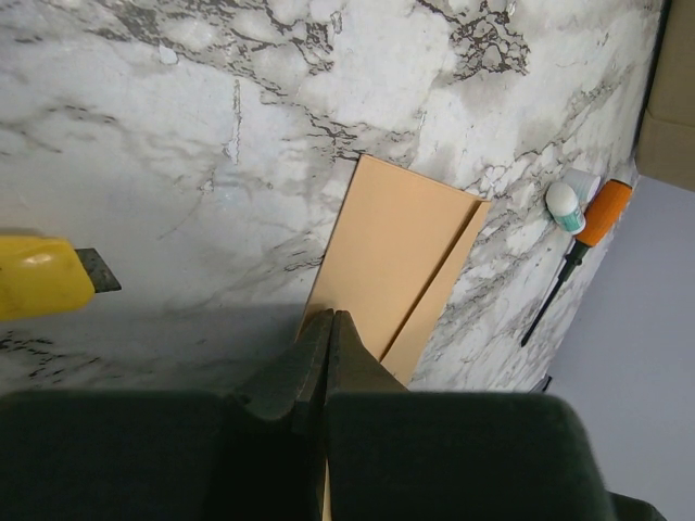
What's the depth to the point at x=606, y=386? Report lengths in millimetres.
about 716 mm
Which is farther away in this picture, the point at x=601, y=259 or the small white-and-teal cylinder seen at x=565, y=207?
the point at x=601, y=259
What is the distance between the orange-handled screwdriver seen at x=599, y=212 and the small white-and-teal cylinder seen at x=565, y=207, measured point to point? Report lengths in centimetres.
about 14.6 cm
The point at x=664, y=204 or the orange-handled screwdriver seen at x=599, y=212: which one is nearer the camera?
the orange-handled screwdriver seen at x=599, y=212
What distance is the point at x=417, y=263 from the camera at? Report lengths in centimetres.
about 18.7 cm
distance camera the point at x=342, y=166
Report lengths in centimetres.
about 12.6 cm
